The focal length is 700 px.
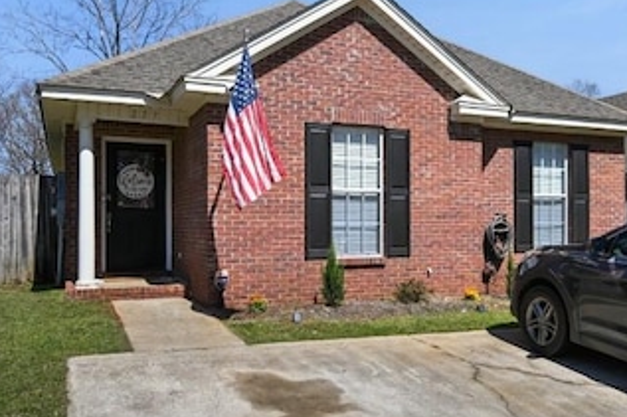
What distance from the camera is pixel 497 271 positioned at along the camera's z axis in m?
11.7

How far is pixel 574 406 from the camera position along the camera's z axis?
559cm

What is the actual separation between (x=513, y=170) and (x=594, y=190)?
1.99 metres

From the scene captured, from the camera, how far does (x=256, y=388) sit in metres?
6.27

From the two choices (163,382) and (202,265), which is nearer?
(163,382)

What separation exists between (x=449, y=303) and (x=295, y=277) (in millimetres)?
2482

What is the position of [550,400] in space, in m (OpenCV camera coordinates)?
(2.02, 1.64, 5.75)

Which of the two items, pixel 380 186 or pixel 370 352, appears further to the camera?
pixel 380 186

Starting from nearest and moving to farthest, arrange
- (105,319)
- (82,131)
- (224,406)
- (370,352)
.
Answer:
(224,406), (370,352), (105,319), (82,131)

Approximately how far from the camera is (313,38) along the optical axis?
10303 millimetres

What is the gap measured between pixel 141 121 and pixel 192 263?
94.7 inches

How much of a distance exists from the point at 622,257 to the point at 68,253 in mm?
9654

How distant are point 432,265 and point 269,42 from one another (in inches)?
163

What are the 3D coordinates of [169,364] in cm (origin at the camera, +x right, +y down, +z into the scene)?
(-136, 151, 710)

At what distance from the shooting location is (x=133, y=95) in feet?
36.4

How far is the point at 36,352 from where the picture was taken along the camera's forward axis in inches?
295

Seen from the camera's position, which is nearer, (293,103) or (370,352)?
(370,352)

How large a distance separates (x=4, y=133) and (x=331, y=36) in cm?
3453

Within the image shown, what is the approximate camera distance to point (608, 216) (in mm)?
13233

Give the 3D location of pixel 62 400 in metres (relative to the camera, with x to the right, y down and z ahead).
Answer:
(-1.94, 1.51, 5.92)

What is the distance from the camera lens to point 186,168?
452 inches

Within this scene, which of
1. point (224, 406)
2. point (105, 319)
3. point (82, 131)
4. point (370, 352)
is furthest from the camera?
point (82, 131)

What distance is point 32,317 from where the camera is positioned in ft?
31.4
